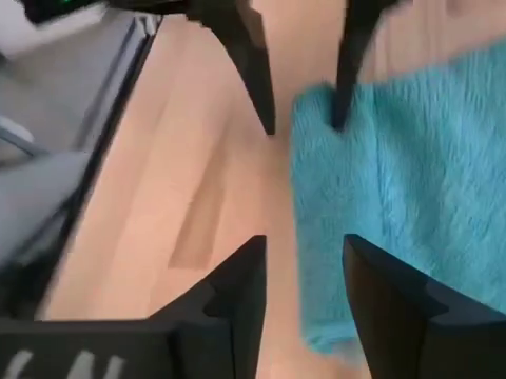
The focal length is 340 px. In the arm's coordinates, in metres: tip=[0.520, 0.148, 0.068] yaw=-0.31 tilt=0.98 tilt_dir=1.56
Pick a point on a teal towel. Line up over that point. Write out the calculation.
Teal towel: at (458, 175)
Going straight down, the gripper lands at: (351, 296)
Offset right in the image ≈ 0.057 m
Offset up in the image ≈ 0.047 m
Image right, in the arm's axes = (cos(yaw), sin(yaw)) = (cos(-0.31), sin(-0.31)) = (0.952, -0.305)
Image up, in the arm's axes = (-sin(yaw), cos(yaw)) = (0.305, 0.952)
Move = offset right × image right + offset up × image up = 0.057 × (0.952, -0.305) + 0.047 × (0.305, 0.952) = (0.069, 0.027) m
New position = tip + move = (0.520, 0.148) + (0.069, 0.027) = (0.589, 0.175) m
Distance to move = √(0.069² + 0.027²) = 0.074 m
Lined up before the move (within 0.02 m)? 0.074 ≥ 0.02, so no
